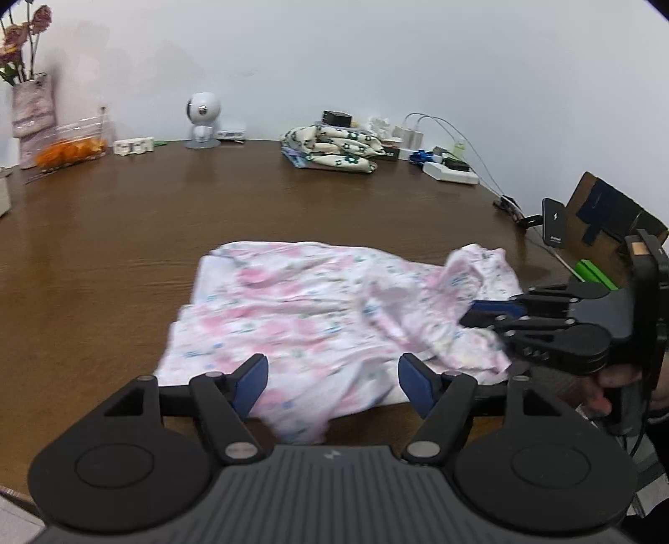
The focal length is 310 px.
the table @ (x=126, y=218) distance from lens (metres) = 0.334
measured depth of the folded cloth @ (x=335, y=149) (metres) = 0.556
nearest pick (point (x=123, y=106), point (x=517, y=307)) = point (x=517, y=307)
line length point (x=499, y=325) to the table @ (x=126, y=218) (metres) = 0.432
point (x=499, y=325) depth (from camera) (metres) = 0.225
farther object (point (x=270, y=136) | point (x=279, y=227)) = point (x=270, y=136)
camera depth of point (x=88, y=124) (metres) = 0.541
